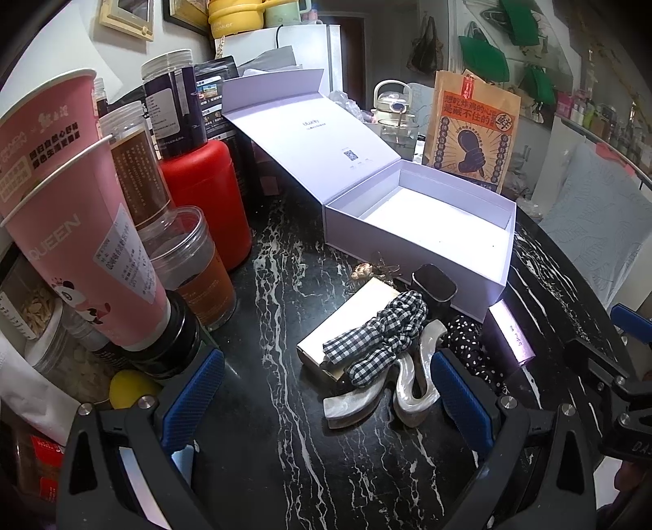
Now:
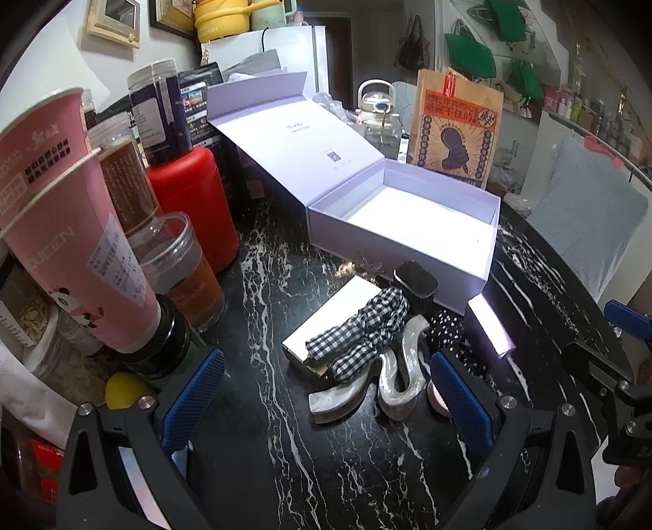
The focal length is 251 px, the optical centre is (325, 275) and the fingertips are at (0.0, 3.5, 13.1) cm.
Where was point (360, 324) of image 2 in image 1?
[379, 328]
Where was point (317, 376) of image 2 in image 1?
[333, 380]
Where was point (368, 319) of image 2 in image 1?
[388, 322]
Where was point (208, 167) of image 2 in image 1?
[222, 161]
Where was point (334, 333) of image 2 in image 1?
[353, 337]
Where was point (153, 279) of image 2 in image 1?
[164, 274]
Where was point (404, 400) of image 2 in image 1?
[422, 408]
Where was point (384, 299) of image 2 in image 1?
[403, 302]
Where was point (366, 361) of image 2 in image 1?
[385, 366]
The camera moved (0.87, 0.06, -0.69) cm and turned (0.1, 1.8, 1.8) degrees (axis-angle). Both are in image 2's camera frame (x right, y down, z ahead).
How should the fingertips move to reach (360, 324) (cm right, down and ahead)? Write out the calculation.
Same point in image 1: (379, 328)
Lens distortion: too large to triangulate
Depth ≈ 18.0 cm
Right of the camera = (x − centre x) × depth / focal length = (360 − 325) × 18.0 / 251 = 2.5 cm
Down from the camera = (y − centre y) × depth / focal length = (324 − 275) × 18.0 / 251 = 3.5 cm
From the fingertips = (right, down, depth) − fingertips = (2.5, 3.5, 18.0) − (0.0, 3.5, 13.1) = (2.5, 0.0, 4.9) cm
Would the fingertips close on that exact spot? no
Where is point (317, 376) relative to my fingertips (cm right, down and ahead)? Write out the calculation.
Same point in image 1: (333, 380)
Lens distortion: too large to triangulate
Depth ≈ 18.0 cm
Right of the camera ≈ -0.6 cm
Down from the camera ≈ 7.6 cm
From the fingertips = (right, down, depth) − fingertips = (-0.6, 7.6, 18.0) − (0.0, 3.5, 13.1) = (-0.6, 4.1, 4.9) cm
Would the fingertips close on that exact spot? no
